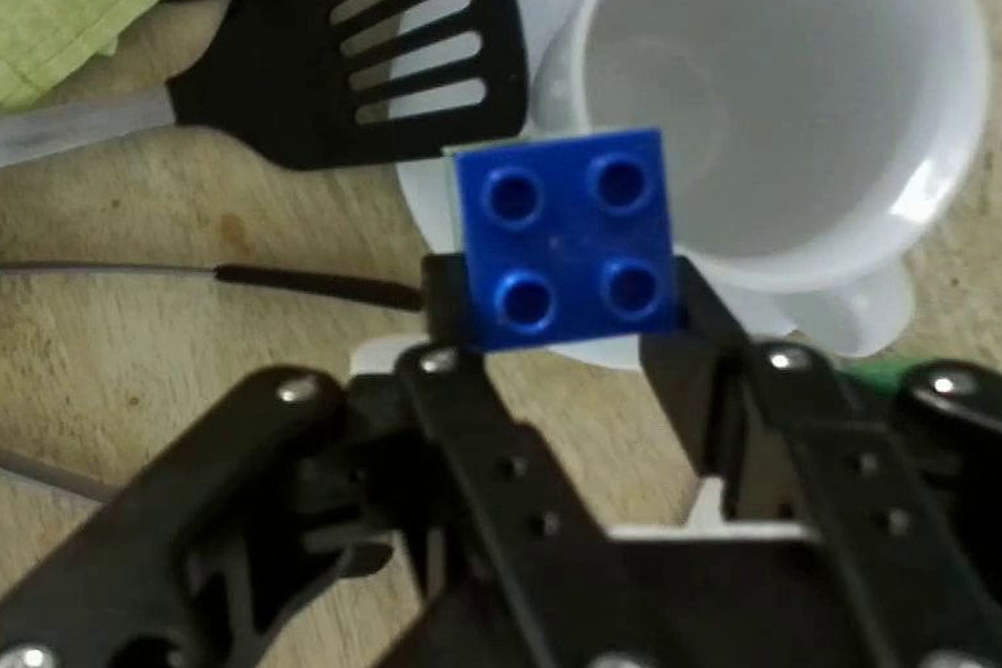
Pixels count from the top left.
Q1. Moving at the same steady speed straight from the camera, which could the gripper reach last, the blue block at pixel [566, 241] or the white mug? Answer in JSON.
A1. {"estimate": "the white mug"}

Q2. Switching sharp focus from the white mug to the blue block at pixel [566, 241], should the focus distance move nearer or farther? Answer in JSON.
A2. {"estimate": "nearer"}

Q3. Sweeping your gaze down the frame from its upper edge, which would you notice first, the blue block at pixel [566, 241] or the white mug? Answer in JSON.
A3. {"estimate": "the white mug"}

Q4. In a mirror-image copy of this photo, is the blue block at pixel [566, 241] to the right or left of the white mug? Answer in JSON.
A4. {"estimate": "right"}

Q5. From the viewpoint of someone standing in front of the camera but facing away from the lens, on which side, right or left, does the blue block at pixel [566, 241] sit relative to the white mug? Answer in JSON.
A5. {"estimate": "left"}

